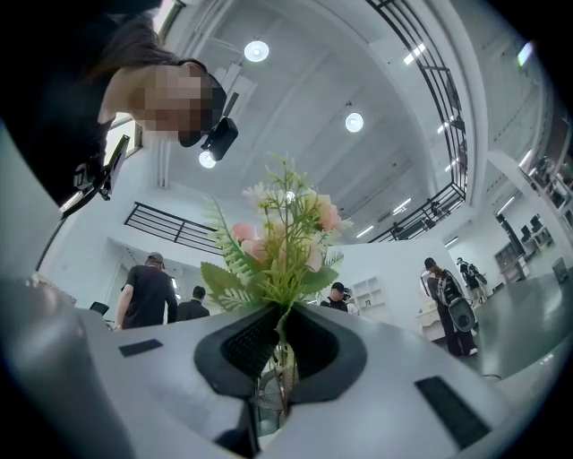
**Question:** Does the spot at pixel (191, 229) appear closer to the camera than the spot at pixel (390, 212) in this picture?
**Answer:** Yes

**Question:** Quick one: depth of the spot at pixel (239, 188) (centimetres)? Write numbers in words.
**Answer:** Five hundred eighteen centimetres

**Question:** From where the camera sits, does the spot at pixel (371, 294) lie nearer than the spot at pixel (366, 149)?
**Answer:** Yes

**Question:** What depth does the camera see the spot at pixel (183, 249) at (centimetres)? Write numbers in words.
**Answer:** Two hundred eighty-seven centimetres

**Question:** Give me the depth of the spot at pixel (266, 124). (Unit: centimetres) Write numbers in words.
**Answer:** Three hundred forty-one centimetres

